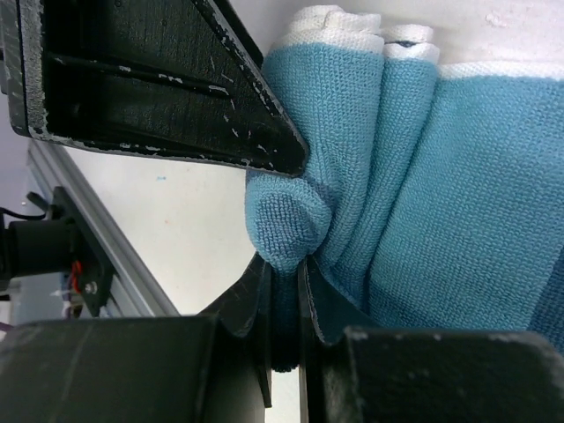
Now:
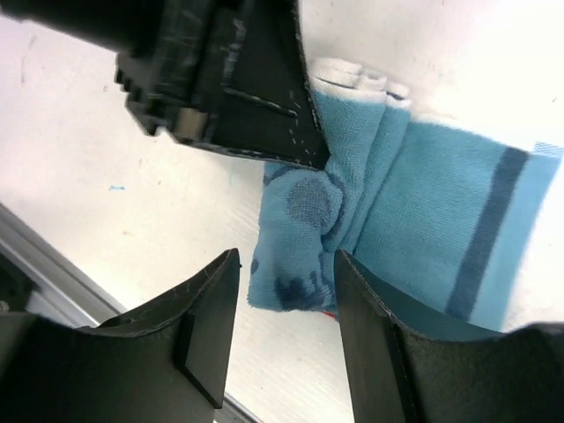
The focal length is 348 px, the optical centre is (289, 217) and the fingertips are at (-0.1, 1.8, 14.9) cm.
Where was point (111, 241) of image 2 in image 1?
[157, 229]
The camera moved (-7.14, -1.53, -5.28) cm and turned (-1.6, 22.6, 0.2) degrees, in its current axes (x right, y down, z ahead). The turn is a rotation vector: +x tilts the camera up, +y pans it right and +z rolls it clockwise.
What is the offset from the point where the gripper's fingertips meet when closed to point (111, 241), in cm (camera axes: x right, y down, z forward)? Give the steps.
Same point in image 1: (157, 229)
Lens distortion: small
Without the rotation = (157, 229) rotated by (1.6, -22.6, -0.2) degrees = (-40, 222)
Disparity in x = -40 − 111 = -151 px
Pixels from centre = -40 − 289 = -329 px
Depth = (focal length × move right − pixels from centre × move ahead) ÷ disparity = (348 × (-7.14) − (-329) × (-5.28)) ÷ (-151) = (-2484.72 − 1737.12) ÷ (-151) = -4221.84 ÷ (-151) = 28.0 cm
Right of the camera = (x − centre x) × depth ÷ focal length = (111 − 289) × 28.0 ÷ 348 = -14.3 cm
Down from the camera = (y − centre y) × depth ÷ focal length = (241 − 217) × 28.0 ÷ 348 = 1.9 cm
Offset = (right, down, depth) − fingertips = (-14.3, 1.9, 28.0) − (-0.1, 1.8, 14.9) = (-14.2, 0.1, 13.1) cm
Is that point where the fingertips would close? no
